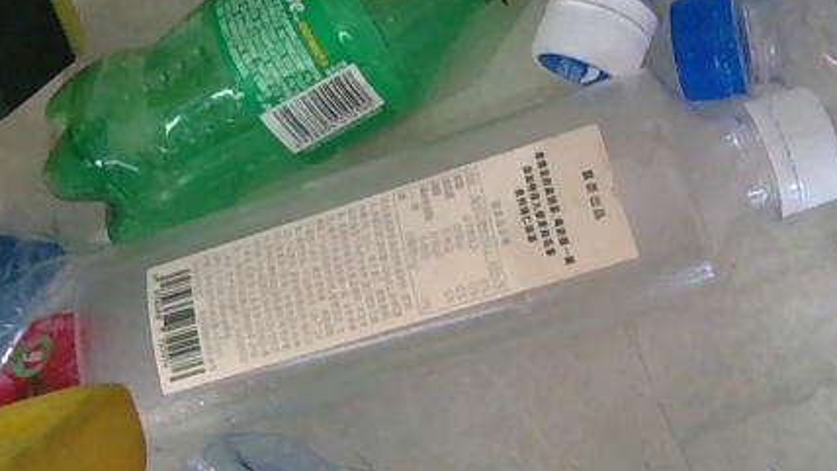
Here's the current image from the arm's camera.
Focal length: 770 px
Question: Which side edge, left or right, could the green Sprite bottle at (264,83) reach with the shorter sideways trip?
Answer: left

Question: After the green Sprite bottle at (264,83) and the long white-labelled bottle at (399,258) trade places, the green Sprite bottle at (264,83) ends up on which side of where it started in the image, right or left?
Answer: right

